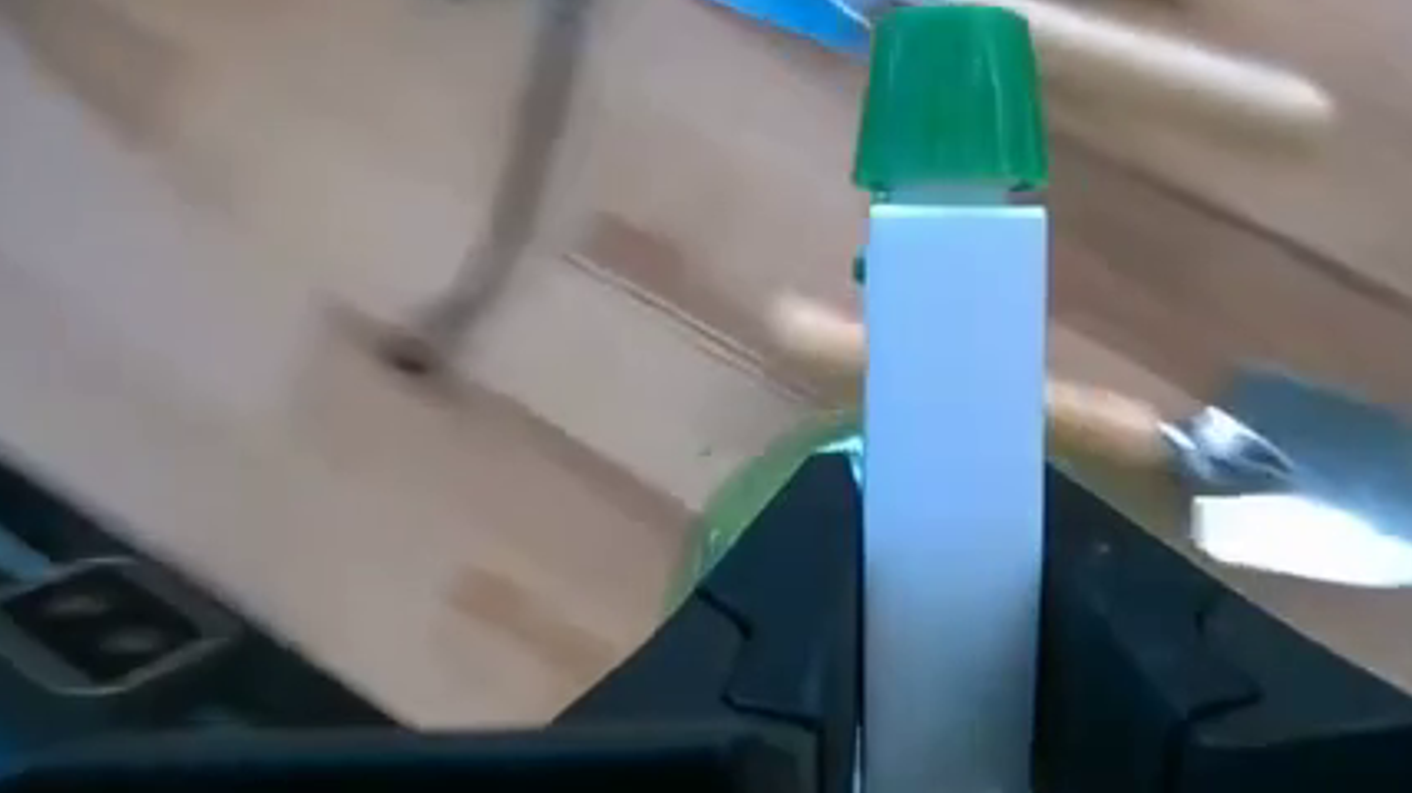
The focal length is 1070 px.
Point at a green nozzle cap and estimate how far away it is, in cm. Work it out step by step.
Pixel: (950, 97)
Endpoints: (862, 106), (1040, 93)
Span in pixels = sqrt((1040 - 862)^2 + (106 - 93)^2) = 178 px
True span ≈ 1.5 cm
Distance = focal length * true span / span in pixels = 1070 * 1.5 / 178 = 9.0 cm
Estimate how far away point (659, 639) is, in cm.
6.8
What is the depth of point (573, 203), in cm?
28.2
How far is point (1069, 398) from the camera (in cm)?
26.1
